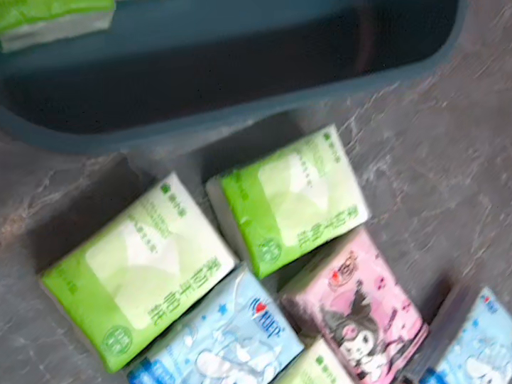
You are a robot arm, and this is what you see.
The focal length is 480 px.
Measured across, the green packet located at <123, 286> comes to 4.9 centimetres.
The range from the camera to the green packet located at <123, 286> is 20.5 centimetres.
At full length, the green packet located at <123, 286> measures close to 7.1 centimetres.
